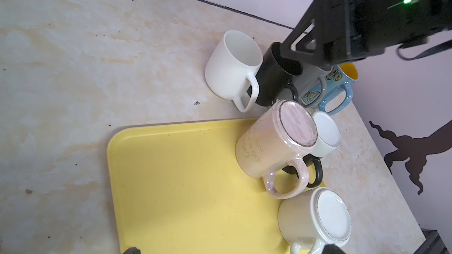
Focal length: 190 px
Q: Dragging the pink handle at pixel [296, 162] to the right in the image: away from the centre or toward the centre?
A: Away from the centre
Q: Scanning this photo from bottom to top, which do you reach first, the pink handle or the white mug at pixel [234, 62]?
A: The pink handle
